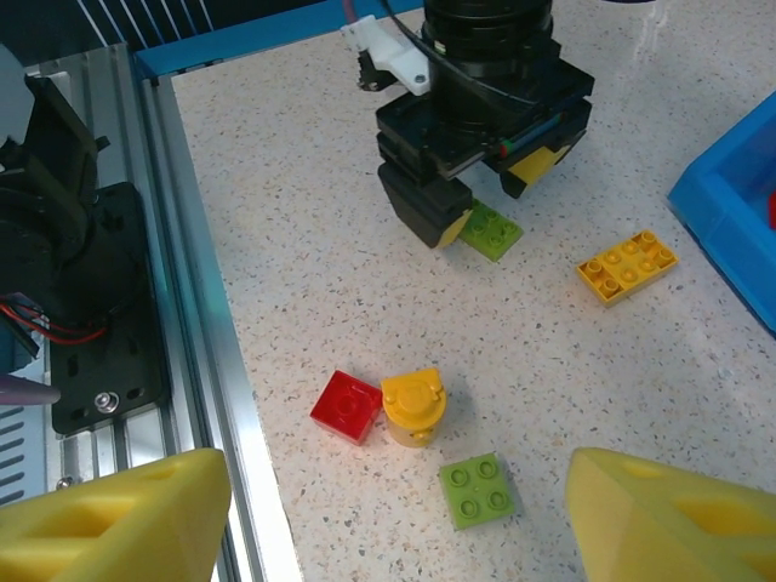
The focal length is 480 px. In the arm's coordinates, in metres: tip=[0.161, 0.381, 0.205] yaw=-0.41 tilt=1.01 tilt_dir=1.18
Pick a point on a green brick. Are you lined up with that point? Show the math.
Green brick: at (475, 488)
Where the gripper would land, going straight down: (405, 543)
Gap right in the picture ≈ 0.038 m
Gap up in the picture ≈ 0.025 m
Picture right, in the arm's axes = (cos(yaw), sin(yaw)) = (cos(-0.41), sin(-0.41)) = (0.917, -0.399)
Picture up, in the arm's axes = (-sin(yaw), cos(yaw)) = (0.399, 0.917)
Move = gap right × picture right + gap up × picture up = 0.038 × (0.917, -0.399) + 0.025 × (0.399, 0.917) = (0.045, 0.008) m
Target = tip + move = (0.161, 0.381) + (0.045, 0.008) = (0.206, 0.389) m
Length of the move = √(0.045² + 0.008²) = 0.046 m
Lined up (within 0.02 m)? 0.046 ≥ 0.02, so no
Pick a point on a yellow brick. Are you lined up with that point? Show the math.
Yellow brick: at (615, 273)
Where the gripper would land, going straight down: (405, 543)
Gap right in the picture ≈ 0.143 m
Gap up in the picture ≈ 0.157 m
Picture right, in the arm's axes = (cos(yaw), sin(yaw)) = (cos(-0.41), sin(-0.41)) = (0.917, -0.399)
Picture up, in the arm's axes = (-sin(yaw), cos(yaw)) = (0.399, 0.917)
Move = gap right × picture right + gap up × picture up = 0.143 × (0.917, -0.399) + 0.157 × (0.399, 0.917) = (0.194, 0.087) m
Target = tip + move = (0.161, 0.381) + (0.194, 0.087) = (0.355, 0.468) m
Length of the move = √(0.194² + 0.087²) = 0.213 m
Lined up (within 0.02 m)? 0.213 ≥ 0.02, so no
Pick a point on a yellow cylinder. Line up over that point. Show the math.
Yellow cylinder: at (414, 397)
Where the gripper would land, going straight down: (405, 543)
Gap right in the picture ≈ 0.006 m
Gap up in the picture ≈ 0.066 m
Picture right, in the arm's axes = (cos(yaw), sin(yaw)) = (cos(-0.41), sin(-0.41)) = (0.917, -0.399)
Picture up, in the arm's axes = (-sin(yaw), cos(yaw)) = (0.399, 0.917)
Move = gap right × picture right + gap up × picture up = 0.006 × (0.917, -0.399) + 0.066 × (0.399, 0.917) = (0.032, 0.058) m
Target = tip + move = (0.161, 0.381) + (0.032, 0.058) = (0.193, 0.439) m
Length of the move = √(0.032² + 0.058²) = 0.066 m
Lined up to begin with (within 0.02 m)? 0.066 ≥ 0.02, so no
